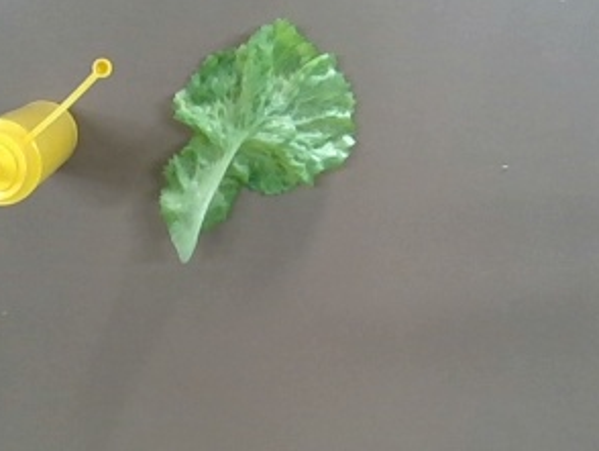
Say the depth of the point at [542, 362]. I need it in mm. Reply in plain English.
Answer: Its depth is about 631 millimetres.
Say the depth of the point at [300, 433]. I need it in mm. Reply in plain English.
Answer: Its depth is about 620 millimetres.
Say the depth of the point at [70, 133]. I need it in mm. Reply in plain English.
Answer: Its depth is about 520 millimetres.
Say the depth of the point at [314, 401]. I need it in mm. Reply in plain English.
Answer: Its depth is about 615 millimetres.
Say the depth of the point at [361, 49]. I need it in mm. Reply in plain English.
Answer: Its depth is about 559 millimetres.
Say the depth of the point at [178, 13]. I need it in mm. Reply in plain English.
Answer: Its depth is about 537 millimetres.
